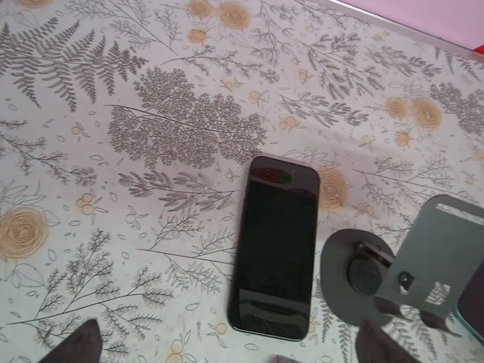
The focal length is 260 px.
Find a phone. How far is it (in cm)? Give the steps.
Position in the image: (273, 276)
Edge pixels: (238, 242), (314, 253)
Apparent size = √((314 − 238)² + (253 − 242)²) = 77 px
Physical size ≈ 7.0 cm
Depth = focal length × physical size ÷ apparent size = 260 × 7.0 ÷ 77 = 23.6 cm
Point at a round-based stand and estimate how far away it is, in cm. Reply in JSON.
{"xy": [356, 255], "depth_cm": 24.5}
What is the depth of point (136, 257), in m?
0.215
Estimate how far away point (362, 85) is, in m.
0.304
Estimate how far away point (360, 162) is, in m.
0.275
